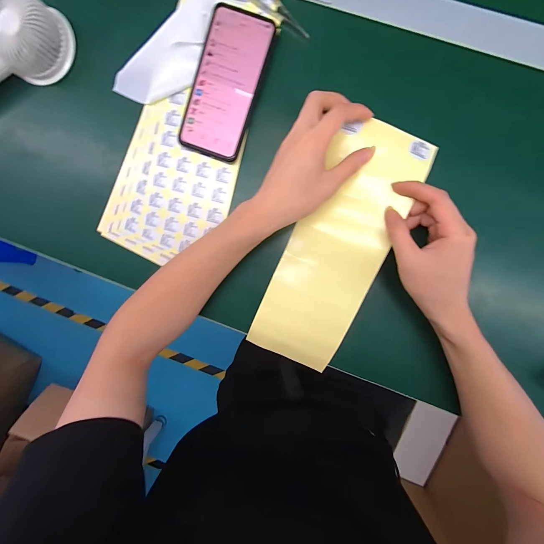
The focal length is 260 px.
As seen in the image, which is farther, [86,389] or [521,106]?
[521,106]

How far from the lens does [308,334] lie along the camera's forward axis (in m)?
0.331

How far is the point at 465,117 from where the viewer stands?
54.8cm

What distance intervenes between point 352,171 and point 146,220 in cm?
26.2

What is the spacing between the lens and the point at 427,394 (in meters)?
0.321

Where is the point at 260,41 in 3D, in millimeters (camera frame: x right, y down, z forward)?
(-12, -258, 295)

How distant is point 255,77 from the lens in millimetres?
301

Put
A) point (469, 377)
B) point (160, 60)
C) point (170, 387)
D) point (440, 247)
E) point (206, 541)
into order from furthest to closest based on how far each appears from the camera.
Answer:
point (170, 387) → point (206, 541) → point (160, 60) → point (469, 377) → point (440, 247)

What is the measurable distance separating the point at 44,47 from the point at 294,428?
633 mm

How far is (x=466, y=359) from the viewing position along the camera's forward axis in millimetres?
269

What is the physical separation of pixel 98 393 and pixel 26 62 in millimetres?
408

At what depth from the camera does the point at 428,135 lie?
0.613m

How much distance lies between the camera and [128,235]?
1.155 ft

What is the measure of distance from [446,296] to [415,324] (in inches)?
3.60

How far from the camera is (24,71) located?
336 millimetres

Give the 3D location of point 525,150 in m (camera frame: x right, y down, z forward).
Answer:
(0.441, -0.211, 0.458)

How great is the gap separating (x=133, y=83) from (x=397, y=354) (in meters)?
0.483

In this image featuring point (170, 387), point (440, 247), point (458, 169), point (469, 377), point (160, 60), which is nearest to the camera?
point (440, 247)

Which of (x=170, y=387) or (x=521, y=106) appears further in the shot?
(x=170, y=387)

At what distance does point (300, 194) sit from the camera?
0.879ft

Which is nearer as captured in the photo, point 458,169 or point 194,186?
point 194,186

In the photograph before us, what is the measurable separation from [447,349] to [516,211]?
0.371 meters

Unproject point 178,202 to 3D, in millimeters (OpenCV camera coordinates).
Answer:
(-120, -89, 339)
